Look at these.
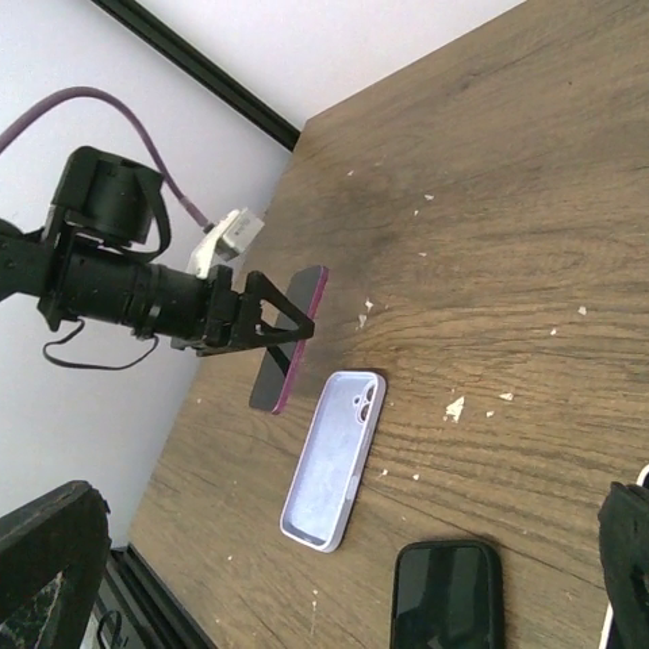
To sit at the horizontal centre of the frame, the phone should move left.
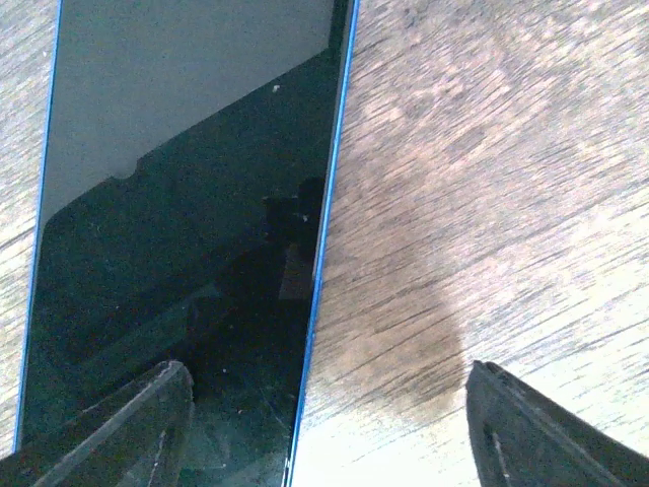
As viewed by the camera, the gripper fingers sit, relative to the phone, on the right.
